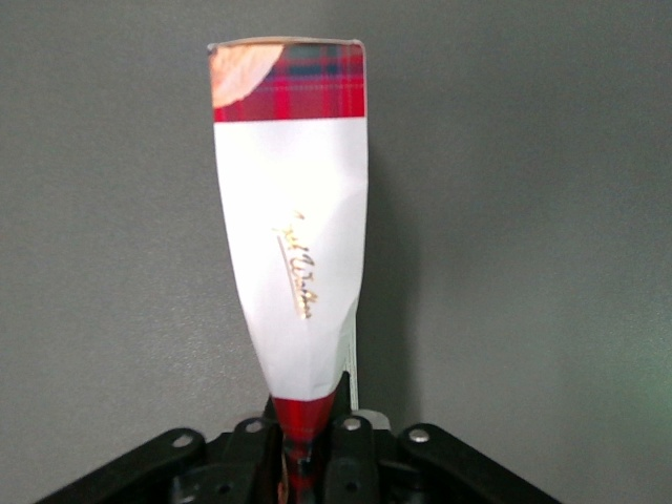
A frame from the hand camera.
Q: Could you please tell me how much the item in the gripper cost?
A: I'm sorry, but the photo doesn't show what it cost.
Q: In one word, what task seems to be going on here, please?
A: Grasping
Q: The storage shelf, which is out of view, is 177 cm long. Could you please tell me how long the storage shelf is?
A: The storage shelf is 177 cm long.
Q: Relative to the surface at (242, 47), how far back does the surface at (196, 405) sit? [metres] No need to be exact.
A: 0.12 metres
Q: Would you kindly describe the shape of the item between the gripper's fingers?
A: It is flat across the top and tapers to a narrow end at the bottom.
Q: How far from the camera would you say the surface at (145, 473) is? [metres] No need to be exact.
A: 0.10 metres
